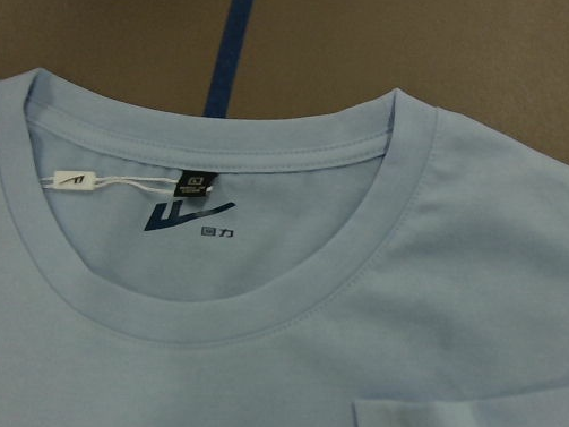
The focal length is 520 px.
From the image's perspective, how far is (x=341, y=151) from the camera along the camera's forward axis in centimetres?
23.7

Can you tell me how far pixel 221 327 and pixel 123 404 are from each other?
53 millimetres

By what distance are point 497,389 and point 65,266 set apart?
0.647 feet

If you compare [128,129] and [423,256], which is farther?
[128,129]

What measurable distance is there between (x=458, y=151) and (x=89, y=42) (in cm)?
18.1

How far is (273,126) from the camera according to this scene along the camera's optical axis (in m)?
0.242

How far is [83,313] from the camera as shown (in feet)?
0.786

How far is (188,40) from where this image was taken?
9.89 inches

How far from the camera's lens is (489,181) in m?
0.227

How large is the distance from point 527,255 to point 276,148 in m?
0.120

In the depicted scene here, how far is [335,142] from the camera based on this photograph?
0.779 ft

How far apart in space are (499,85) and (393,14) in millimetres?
59

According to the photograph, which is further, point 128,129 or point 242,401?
point 128,129

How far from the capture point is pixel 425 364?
0.220 metres

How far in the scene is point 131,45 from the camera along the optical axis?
253 mm

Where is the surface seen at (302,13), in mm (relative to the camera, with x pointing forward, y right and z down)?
(247, 9, -95)

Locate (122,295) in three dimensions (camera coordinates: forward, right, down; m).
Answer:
(0.239, -0.072, 0.037)

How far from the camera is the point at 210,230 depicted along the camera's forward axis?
0.783 ft

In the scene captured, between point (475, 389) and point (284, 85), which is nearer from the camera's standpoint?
point (475, 389)

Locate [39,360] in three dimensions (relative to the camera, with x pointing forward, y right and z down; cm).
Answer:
(23.9, -10.9, 6.5)

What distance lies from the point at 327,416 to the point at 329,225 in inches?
3.19
